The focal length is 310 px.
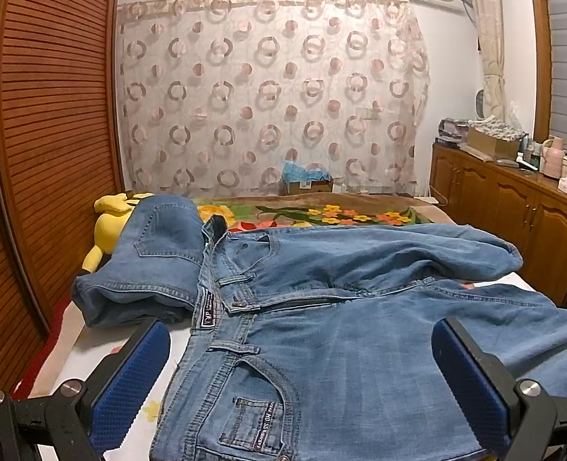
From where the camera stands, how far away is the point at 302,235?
1.638ft

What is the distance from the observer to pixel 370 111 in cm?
202.4

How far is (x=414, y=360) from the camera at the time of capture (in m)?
0.278

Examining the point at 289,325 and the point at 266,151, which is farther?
the point at 266,151

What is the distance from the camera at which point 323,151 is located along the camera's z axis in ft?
7.026

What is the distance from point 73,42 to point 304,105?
1.548 metres

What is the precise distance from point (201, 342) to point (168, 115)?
79.75 inches

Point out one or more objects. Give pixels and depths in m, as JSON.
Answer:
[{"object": "faded blue denim pants", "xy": [338, 350], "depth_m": 0.282}]

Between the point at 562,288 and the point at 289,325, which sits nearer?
the point at 289,325

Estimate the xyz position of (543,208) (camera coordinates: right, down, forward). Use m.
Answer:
(1.210, -0.108, 1.097)

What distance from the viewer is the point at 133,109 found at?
1.943 meters

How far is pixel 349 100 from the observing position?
200.5 centimetres

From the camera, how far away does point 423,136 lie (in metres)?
2.099

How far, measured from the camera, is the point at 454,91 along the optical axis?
196.4 centimetres

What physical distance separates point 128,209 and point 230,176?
1.221 meters

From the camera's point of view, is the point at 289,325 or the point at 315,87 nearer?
the point at 289,325

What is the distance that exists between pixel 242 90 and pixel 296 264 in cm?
184.3

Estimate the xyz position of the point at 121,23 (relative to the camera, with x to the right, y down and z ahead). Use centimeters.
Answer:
(-118.3, -147.6, 167.8)
